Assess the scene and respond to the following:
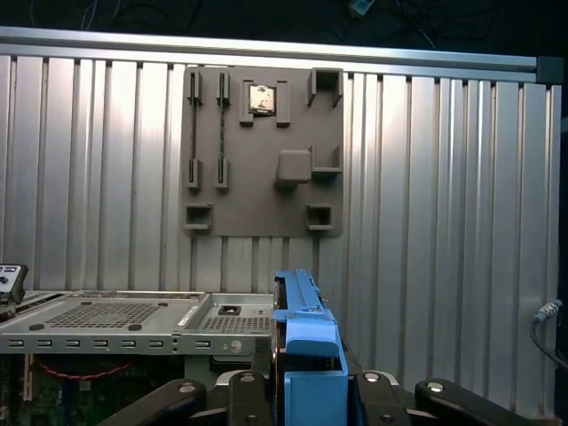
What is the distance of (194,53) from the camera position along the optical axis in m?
0.46

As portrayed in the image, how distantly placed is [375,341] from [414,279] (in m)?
0.10

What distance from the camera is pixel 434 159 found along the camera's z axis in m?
0.47

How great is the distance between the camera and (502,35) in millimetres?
1341

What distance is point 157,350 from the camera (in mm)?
282

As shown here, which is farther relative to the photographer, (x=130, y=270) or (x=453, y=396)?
(x=130, y=270)

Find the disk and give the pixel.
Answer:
(301, 306)

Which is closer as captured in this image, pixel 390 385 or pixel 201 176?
pixel 390 385

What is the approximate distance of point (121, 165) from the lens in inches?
17.89

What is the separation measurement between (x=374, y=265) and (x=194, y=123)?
0.30 meters

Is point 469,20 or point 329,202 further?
point 469,20

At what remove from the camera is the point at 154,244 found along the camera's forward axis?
455mm

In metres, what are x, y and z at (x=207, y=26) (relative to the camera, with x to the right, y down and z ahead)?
(-0.286, -0.711, 1.292)

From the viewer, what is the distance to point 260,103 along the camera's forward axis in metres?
0.45

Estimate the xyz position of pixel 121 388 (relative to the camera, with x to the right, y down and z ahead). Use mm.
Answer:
(-202, 211, 430)

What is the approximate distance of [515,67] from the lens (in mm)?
479

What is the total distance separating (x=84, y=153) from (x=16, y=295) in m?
0.20

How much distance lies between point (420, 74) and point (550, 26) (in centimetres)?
133.2
